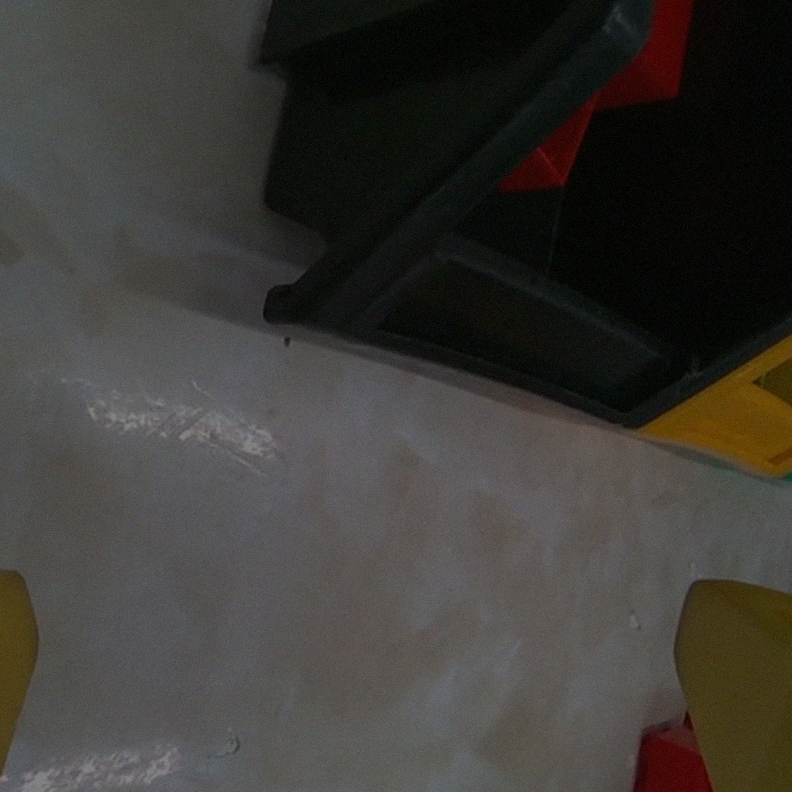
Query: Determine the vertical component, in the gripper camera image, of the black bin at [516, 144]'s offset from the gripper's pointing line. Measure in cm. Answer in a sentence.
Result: The tool-frame vertical offset from the gripper line to the black bin at [516, 144] comes out to 5.2 cm up.
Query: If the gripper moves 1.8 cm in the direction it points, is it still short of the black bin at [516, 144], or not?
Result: yes
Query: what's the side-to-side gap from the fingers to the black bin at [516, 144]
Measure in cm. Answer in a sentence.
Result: Seen from the wrist camera, the black bin at [516, 144] is offset from the fingertips by 2.1 cm to the right.
